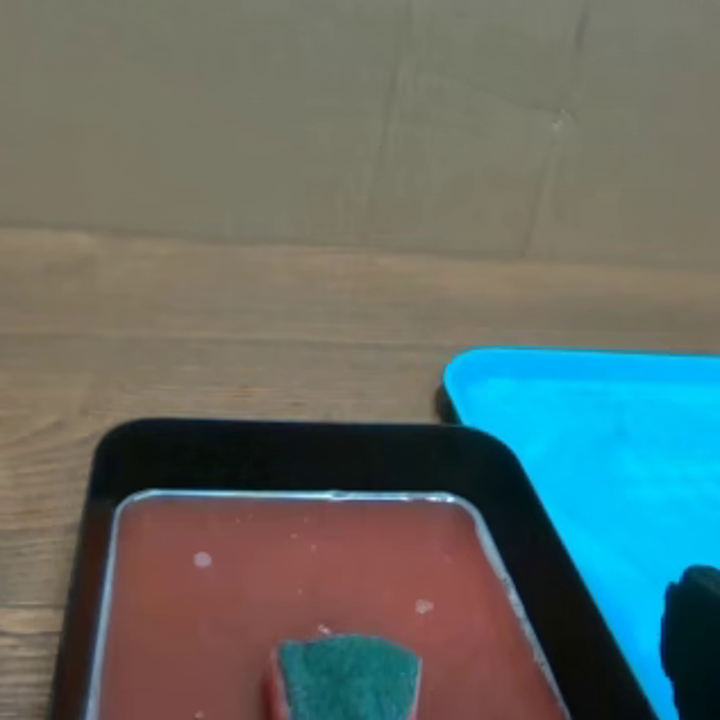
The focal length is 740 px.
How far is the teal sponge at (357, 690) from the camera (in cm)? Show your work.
Real span: about 5.0 cm
Edge pixels: (269, 690), (419, 690)
Span in pixels = 419 - 269 = 150 px
Distance from the camera = focal length * real span / span in pixels = 740 * 5.0 / 150 = 24.7 cm
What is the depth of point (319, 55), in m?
0.553
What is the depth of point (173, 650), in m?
0.272
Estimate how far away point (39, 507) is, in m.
0.331
